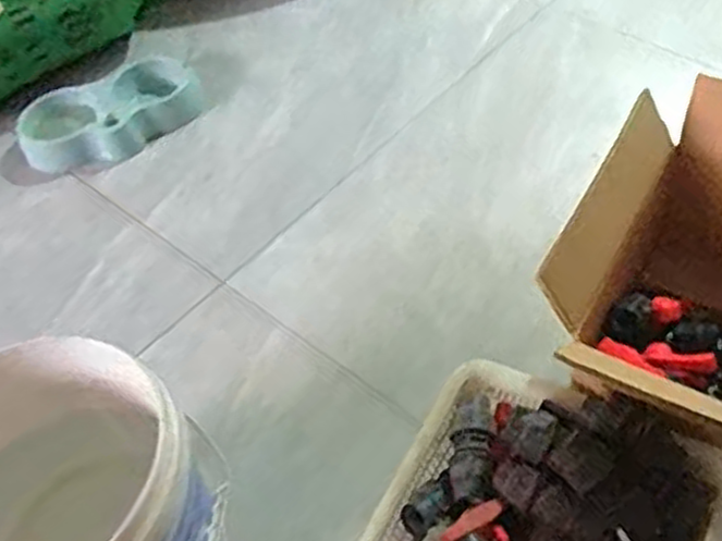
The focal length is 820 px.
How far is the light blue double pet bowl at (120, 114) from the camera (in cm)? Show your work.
Endpoints: (20, 150), (199, 82)
Real size ≈ 29.7 cm
Size in pixels = √((199 - 20)² + (150 - 82)²) = 191 px
Distance from the camera = focal length × real size / size in pixels = 820 × 29.7 / 191 = 127.5 cm
